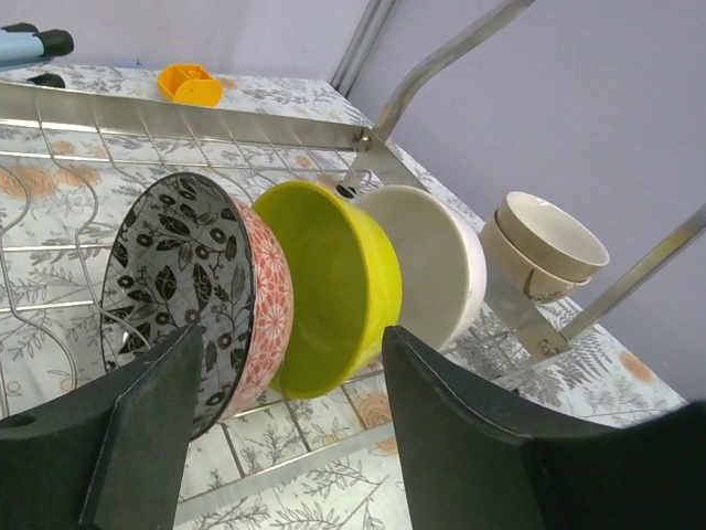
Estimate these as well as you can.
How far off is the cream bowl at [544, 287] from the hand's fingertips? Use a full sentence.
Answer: The separation between the fingertips and the cream bowl at [544, 287] measures 15.2 inches.
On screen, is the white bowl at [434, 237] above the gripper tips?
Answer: Yes.
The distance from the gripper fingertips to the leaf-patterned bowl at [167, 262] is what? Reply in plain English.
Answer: Straight-line range from the fingertips to the leaf-patterned bowl at [167, 262]: 4.5 inches.
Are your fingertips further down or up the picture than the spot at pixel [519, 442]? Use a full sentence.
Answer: The fingertips are further up in the picture.
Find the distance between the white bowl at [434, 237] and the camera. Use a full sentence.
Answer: From the lens, the white bowl at [434, 237] is about 10.5 inches away.
